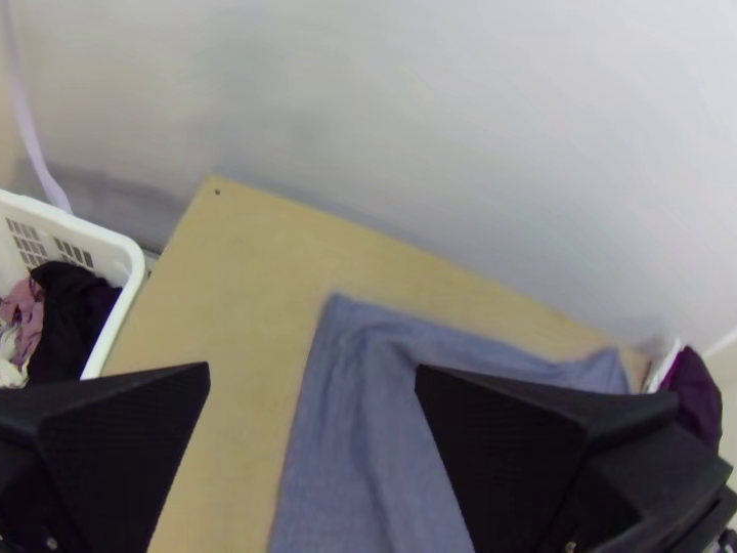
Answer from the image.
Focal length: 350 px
Input: Estimate depth: the basket seen at (90, 232). [mm]
Output: 338 millimeters
Input: From where this photo was taken, how far away is the wall seen at (458, 134), in mm?
Output: 424 millimeters
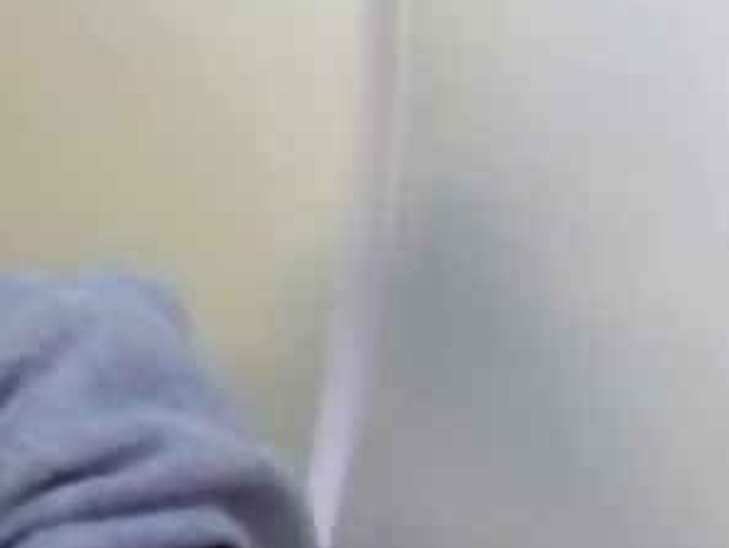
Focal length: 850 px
Input: Estimate depth: the spot at (526, 11). [mm]
Output: 449 millimeters
Input: From where this photo was taken, how far away is the spot at (327, 301), in mm?
Output: 598 millimeters
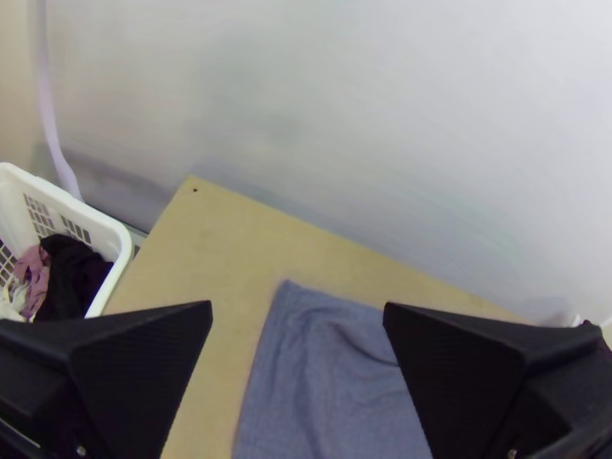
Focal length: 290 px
Input: Estimate depth: the spot at (508, 110). [mm]
Output: 324 millimeters
Input: From where this photo was taken, how far away is the spot at (341, 110), in mm?
Output: 395 millimeters
